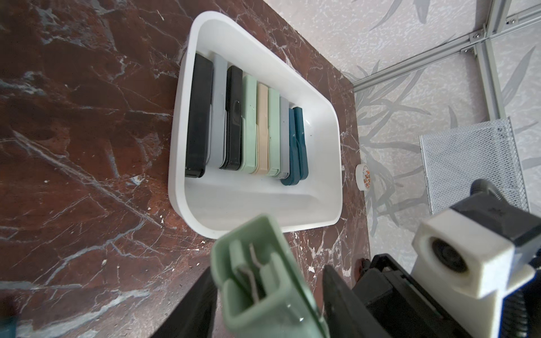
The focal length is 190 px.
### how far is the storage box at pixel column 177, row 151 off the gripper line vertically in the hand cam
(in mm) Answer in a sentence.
The tool-frame vertical offset from the gripper line to the storage box at pixel column 177, row 151 comes out to 21 mm up.

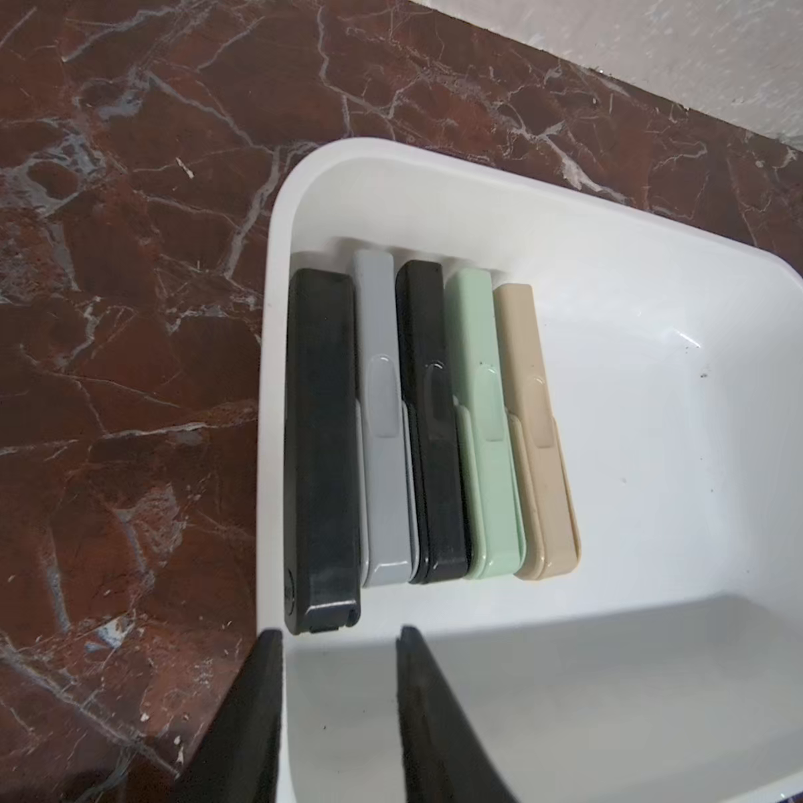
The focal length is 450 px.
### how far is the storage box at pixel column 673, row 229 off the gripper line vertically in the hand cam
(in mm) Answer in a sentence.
The tool-frame vertical offset from the gripper line to the storage box comes out to 56 mm up.

